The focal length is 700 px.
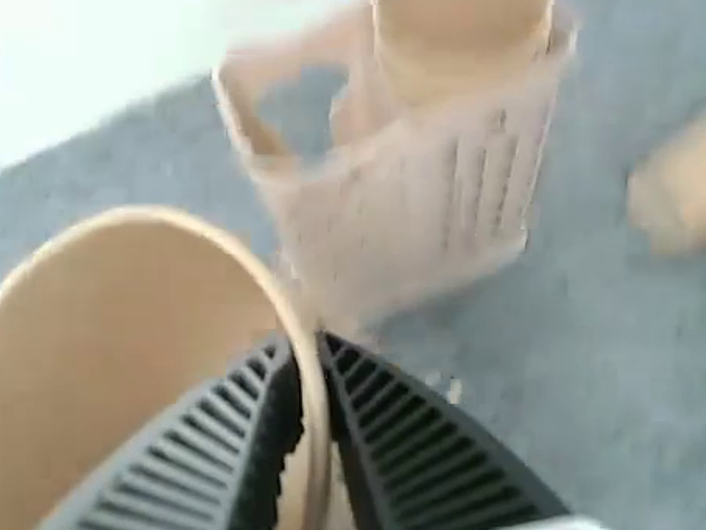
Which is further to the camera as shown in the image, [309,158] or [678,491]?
[309,158]

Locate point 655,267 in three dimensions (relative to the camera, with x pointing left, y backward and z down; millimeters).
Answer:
(-169, -390, 1)

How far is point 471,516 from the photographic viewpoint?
8.6 cm

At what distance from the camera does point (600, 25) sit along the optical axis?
45.6cm

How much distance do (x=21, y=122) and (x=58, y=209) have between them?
3.77 inches

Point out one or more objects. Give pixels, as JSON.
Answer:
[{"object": "paper cup", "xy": [81, 387]}]

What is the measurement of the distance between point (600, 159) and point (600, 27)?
0.10 meters

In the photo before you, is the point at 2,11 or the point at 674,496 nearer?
the point at 674,496

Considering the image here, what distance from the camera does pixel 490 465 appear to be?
0.09m

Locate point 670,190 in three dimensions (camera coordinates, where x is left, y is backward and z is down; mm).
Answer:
(-183, -399, -43)

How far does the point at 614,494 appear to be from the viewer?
13.63 inches

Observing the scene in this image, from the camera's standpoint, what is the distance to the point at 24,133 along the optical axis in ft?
1.64

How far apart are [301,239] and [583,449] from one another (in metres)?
0.18

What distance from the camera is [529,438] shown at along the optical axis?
36.1 cm

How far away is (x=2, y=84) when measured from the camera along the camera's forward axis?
48.0cm

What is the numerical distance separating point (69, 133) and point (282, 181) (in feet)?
0.86

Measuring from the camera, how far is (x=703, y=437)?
0.35m

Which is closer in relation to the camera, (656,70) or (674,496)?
(674,496)
